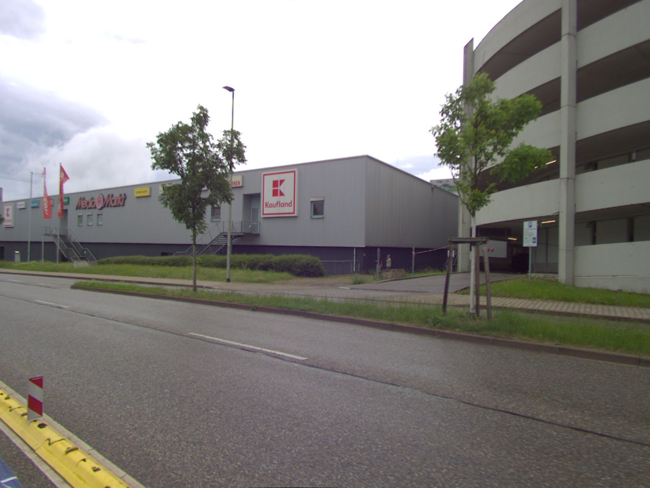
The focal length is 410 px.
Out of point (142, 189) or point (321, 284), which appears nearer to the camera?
point (321, 284)

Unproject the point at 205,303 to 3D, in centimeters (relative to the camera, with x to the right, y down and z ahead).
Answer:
(-373, 179, 1243)

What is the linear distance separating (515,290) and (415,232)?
1034 inches

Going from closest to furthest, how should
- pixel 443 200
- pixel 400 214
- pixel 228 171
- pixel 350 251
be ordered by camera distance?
pixel 228 171 → pixel 350 251 → pixel 400 214 → pixel 443 200

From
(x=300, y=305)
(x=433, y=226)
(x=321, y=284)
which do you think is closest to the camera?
(x=300, y=305)

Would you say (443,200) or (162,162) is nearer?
(162,162)

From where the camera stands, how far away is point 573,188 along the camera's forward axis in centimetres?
1724

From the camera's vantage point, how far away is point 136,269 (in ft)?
101

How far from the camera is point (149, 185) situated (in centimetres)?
4655

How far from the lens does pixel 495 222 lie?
21452mm

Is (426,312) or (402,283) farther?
(402,283)

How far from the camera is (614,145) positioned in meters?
18.4

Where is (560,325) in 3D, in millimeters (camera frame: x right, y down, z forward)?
(4199, 1428, 7579)

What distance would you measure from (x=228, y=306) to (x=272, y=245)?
24.7 meters

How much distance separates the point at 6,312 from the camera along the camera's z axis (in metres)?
10.2

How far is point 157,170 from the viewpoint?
13.9 metres

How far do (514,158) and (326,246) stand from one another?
25.0m

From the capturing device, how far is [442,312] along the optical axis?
8.78 metres

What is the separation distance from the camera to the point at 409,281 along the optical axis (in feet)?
66.0

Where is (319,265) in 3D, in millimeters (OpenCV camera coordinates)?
(-410, 1358, 26620)

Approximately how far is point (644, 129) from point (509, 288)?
8.31 m

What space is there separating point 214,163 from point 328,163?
1883cm

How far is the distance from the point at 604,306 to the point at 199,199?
13.1m
